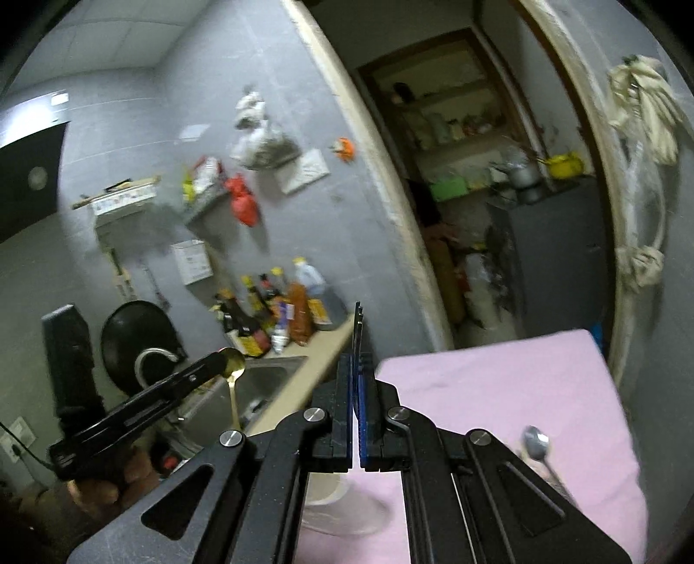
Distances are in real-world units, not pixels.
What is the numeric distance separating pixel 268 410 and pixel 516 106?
2117 millimetres

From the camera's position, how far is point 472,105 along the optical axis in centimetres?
143.3

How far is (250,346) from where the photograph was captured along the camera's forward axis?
0.876 m

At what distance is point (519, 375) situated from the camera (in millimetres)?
379

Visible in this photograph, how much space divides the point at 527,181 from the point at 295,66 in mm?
1150

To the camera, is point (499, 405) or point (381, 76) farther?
point (381, 76)

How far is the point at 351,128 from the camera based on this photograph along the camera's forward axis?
0.661 metres

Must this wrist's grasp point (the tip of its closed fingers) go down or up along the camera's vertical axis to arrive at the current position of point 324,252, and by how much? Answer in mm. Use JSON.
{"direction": "up", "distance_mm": 170}

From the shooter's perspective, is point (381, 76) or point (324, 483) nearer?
point (324, 483)

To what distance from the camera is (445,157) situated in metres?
1.700

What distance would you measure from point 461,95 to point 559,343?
6.280ft

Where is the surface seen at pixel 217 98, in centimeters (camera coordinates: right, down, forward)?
(-50.6, -75.3, 73.5)

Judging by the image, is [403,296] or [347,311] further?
[347,311]

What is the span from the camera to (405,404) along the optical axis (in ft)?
1.447

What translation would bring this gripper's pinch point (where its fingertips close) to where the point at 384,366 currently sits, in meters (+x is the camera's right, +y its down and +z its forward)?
(0.079, 0.130, 0.454)

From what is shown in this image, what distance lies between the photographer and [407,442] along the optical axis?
0.069 metres

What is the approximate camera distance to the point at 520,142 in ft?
4.381

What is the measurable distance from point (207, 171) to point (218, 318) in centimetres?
58.0

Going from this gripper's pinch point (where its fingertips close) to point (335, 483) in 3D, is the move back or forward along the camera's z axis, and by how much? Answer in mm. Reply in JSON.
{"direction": "forward", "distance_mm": 110}

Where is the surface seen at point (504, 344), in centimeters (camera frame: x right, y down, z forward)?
(31.4, 10.3, 46.5)

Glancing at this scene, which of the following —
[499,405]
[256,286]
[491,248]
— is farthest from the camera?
[491,248]

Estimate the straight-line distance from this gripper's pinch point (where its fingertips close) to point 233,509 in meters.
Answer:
0.090

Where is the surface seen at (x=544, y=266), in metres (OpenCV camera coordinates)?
(0.828, -0.112, 0.906)

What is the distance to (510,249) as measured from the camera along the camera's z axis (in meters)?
1.054

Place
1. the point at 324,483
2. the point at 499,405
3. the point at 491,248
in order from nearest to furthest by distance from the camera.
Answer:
the point at 324,483 → the point at 499,405 → the point at 491,248

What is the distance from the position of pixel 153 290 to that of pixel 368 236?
778 millimetres

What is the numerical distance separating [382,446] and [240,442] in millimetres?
42
